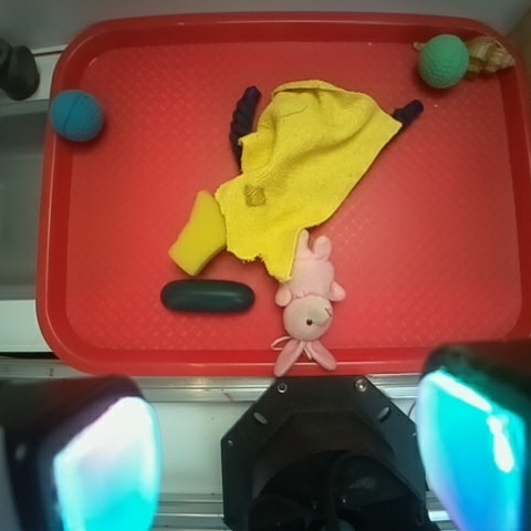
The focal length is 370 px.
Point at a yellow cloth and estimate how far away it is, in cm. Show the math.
Pixel: (302, 166)
Edge pixels: (232, 252), (351, 91)
Span in pixels = sqrt((351 - 232)^2 + (252 - 91)^2) = 200 px
Actual span ≈ 15.4 cm
Distance = focal length * actual span / span in pixels = 370 * 15.4 / 200 = 28.5 cm
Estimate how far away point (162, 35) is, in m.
0.318
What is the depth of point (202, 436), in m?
0.294
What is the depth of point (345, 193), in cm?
29.4
